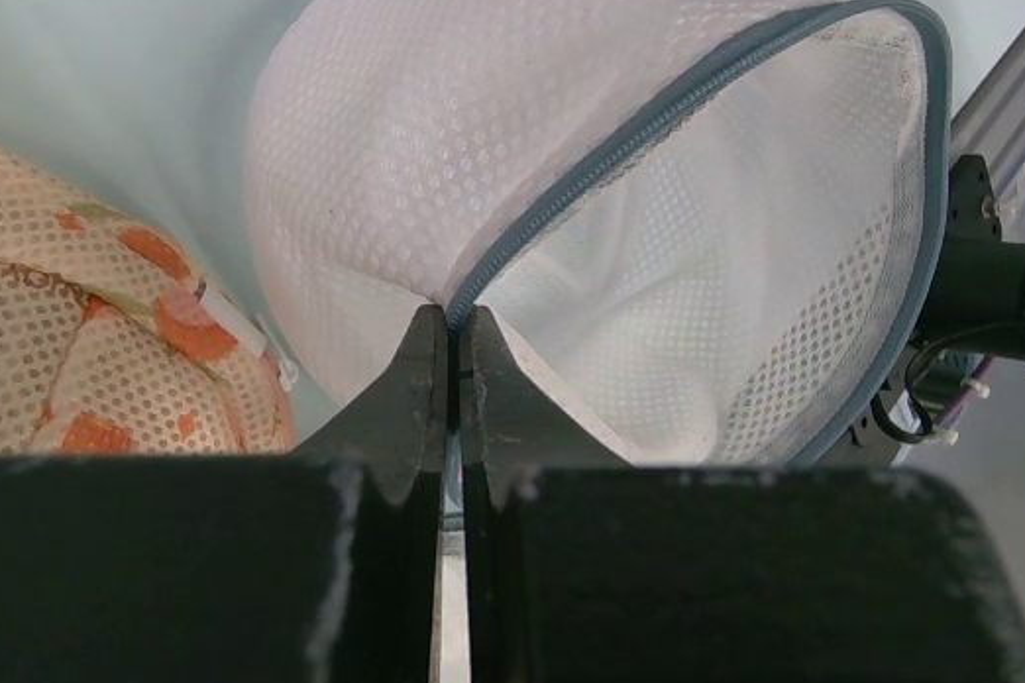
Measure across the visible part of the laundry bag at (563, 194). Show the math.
True size ≈ 18.8 cm
Endpoints: (249, 139), (933, 259)
Size in pixels = √((933 - 249)² + (259 - 139)²) = 694 px
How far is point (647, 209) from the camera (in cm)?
26.3
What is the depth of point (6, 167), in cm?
17.9
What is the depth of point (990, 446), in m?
0.533
